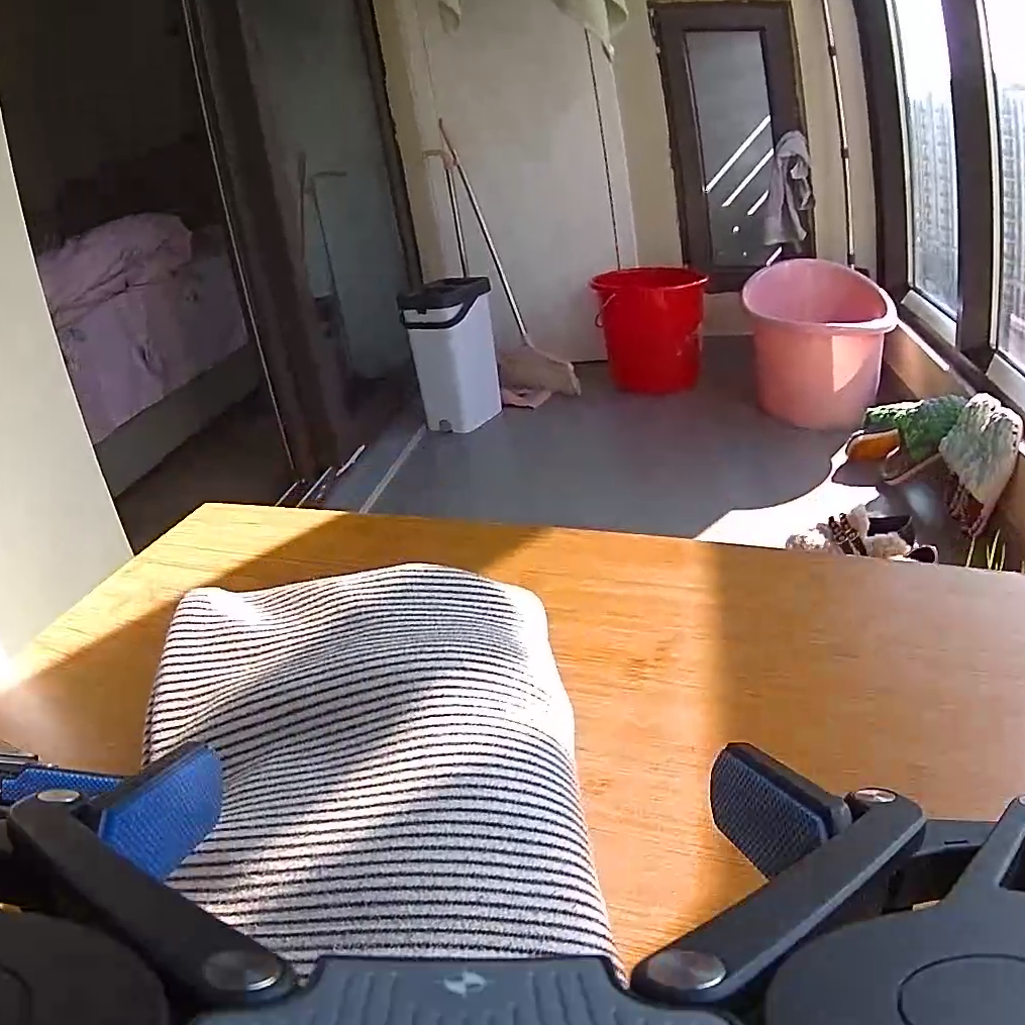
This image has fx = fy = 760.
For the red bucket seen at (652, 327) to get to the white bin seen at (455, 352), it must be dragged across the image to the left.
With the camera unmoved, the horizontal direction the pink bucket seen at (819, 342) must move in to be centred is left.
